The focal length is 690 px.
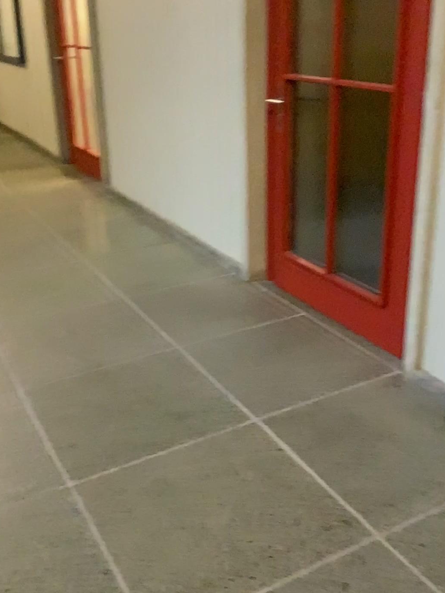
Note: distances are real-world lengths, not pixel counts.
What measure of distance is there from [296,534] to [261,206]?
1.94 metres

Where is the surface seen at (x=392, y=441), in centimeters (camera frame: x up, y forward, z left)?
(-50, 237, -59)

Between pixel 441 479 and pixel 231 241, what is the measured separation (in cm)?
206

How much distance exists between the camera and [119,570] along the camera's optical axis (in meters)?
1.87

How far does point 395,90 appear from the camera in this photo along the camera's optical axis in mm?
2564

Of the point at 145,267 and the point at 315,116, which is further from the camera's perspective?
the point at 145,267

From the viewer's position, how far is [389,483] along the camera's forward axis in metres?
2.17

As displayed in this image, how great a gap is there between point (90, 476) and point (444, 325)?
4.48 feet

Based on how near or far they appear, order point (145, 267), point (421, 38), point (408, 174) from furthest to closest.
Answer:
point (145, 267), point (408, 174), point (421, 38)

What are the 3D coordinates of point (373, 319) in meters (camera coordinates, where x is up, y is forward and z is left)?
(-0.10, 2.98, -0.66)

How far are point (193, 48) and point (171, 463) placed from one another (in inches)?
99.6

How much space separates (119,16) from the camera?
4.83m

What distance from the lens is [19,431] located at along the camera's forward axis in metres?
2.49

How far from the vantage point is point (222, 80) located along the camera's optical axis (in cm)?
366

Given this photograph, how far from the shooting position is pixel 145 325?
3.29m

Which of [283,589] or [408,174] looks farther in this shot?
[408,174]

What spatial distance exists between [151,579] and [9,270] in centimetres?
258

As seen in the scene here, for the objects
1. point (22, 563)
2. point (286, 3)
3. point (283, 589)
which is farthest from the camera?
point (286, 3)

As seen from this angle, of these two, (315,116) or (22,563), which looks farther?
(315,116)

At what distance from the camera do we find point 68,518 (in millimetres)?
2063

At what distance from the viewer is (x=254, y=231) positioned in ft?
11.9

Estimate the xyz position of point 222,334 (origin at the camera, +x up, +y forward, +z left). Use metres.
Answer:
(-0.18, 3.17, 0.00)

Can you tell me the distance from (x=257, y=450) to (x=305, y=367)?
606 mm
